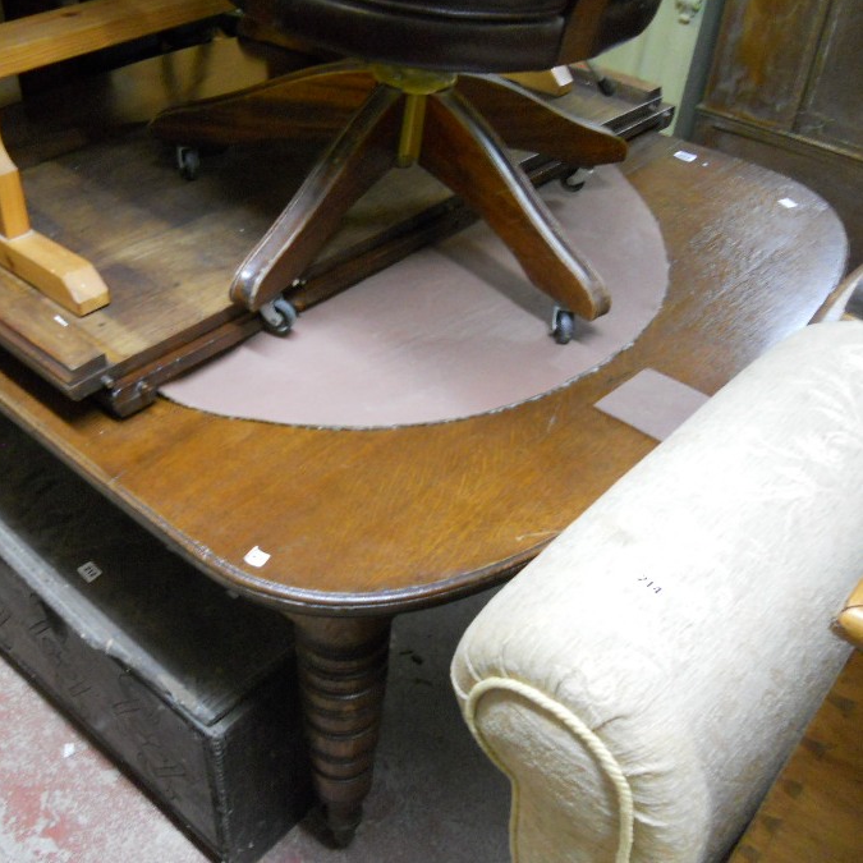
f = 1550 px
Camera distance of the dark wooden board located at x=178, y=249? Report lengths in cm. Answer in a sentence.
The dark wooden board located at x=178, y=249 sits 233 cm from the camera.
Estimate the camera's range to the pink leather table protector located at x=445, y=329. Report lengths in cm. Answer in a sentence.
The picture puts the pink leather table protector located at x=445, y=329 at a depth of 230 cm.
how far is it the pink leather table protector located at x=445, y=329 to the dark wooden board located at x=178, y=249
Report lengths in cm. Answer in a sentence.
distance from the pink leather table protector located at x=445, y=329 to the dark wooden board located at x=178, y=249 is roughly 42 cm
